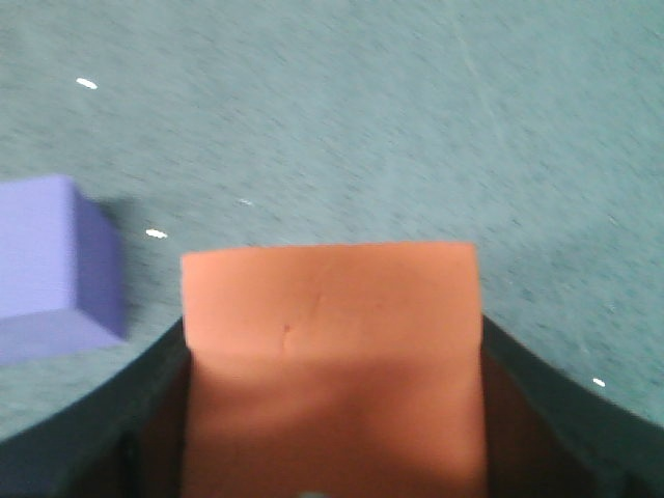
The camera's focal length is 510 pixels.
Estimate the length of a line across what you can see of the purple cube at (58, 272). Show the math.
Actual size: about 8.2 cm
Endpoints: (52, 175), (63, 352)
Size in pixels = sqrt((63 - 52)^2 + (352 - 175)^2) = 177 px
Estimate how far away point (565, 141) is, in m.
0.31
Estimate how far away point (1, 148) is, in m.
0.30
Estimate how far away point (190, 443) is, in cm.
9.3
